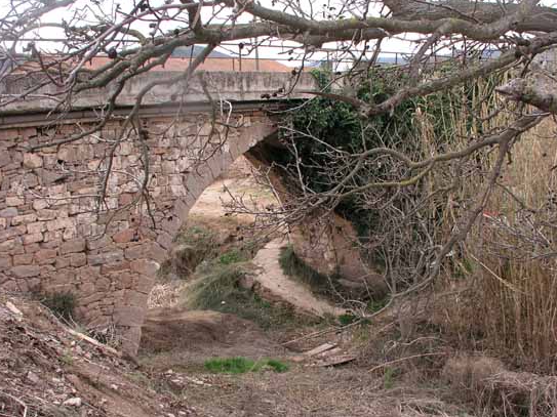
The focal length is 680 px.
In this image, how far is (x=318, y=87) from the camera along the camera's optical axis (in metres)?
9.77

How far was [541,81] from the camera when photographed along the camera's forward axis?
2717 mm

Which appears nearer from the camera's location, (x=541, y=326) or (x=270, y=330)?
(x=541, y=326)

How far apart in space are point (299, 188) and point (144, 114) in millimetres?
3339

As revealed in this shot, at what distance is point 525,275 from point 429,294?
122 cm

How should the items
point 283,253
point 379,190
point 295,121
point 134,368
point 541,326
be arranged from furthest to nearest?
point 283,253, point 295,121, point 379,190, point 541,326, point 134,368

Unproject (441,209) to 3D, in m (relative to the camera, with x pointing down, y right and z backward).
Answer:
(0.02, 2.11, -8.88)

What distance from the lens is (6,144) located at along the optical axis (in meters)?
6.78

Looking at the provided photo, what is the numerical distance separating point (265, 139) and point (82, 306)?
12.2 ft

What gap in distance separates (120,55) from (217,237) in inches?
440

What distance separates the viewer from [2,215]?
686cm

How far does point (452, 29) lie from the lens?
3036mm

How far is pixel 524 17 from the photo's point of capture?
3.05 meters

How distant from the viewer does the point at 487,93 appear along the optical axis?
7487 mm

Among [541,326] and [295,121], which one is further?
[295,121]

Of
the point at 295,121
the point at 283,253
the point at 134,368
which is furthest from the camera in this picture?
the point at 283,253

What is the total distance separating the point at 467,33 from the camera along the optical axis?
308cm

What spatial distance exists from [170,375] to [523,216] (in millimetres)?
3903

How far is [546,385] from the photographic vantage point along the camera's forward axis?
664 cm

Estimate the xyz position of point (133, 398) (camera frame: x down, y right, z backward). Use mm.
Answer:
(1190, -907, -4229)

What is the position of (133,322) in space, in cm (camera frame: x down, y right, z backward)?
(138, -175, -821)

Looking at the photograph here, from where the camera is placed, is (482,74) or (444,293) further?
(444,293)

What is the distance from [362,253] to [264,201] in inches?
187
